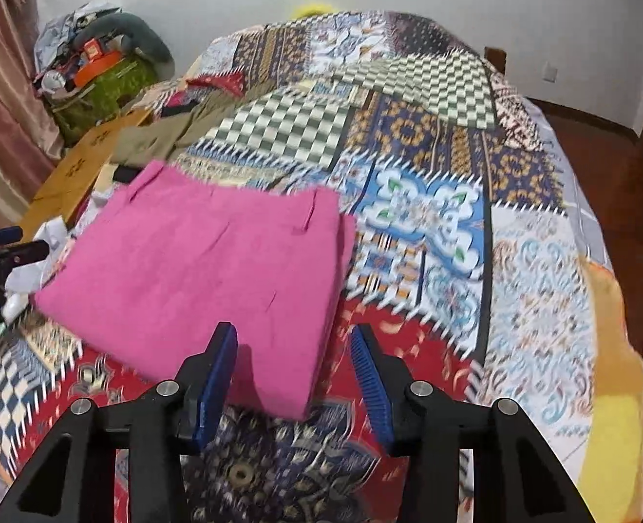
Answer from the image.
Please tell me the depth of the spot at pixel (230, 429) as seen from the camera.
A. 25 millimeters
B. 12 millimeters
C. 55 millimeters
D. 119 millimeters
D
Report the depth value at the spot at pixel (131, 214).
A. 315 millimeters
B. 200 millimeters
B
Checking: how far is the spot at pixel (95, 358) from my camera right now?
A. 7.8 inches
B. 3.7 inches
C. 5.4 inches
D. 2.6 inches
C
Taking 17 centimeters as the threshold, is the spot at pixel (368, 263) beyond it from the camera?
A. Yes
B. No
A
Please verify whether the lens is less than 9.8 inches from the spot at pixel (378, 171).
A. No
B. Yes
A
